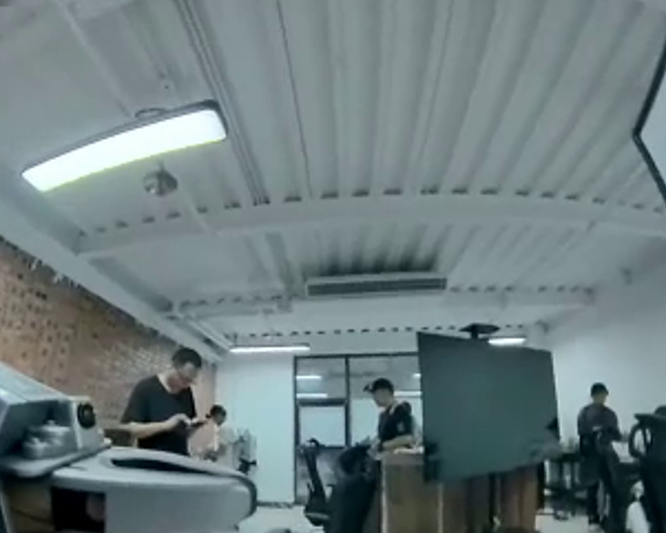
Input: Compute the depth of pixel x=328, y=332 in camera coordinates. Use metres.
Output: approximately 4.577 metres
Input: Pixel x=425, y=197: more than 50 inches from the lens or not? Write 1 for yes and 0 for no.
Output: 1
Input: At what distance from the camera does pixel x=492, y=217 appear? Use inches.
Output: approximately 100.3 inches
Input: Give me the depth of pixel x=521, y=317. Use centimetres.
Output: approximately 449.3 centimetres
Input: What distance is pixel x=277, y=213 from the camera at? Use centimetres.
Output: approximately 257.7 centimetres
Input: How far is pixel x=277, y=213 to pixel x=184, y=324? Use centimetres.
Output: approximately 256.6 centimetres
